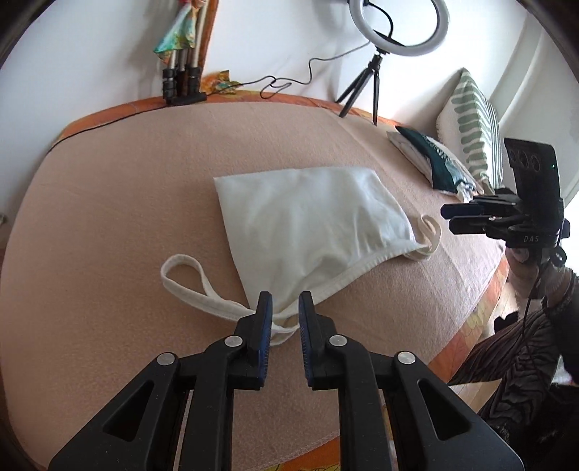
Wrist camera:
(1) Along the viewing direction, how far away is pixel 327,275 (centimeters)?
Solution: 17.8cm.
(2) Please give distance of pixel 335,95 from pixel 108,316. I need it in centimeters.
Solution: 69.2cm.
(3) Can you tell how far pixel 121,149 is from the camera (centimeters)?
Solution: 23.3cm.
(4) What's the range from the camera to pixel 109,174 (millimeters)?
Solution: 203mm.
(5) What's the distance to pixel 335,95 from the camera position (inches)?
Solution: 21.1in.
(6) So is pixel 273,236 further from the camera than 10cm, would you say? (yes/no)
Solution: Yes.
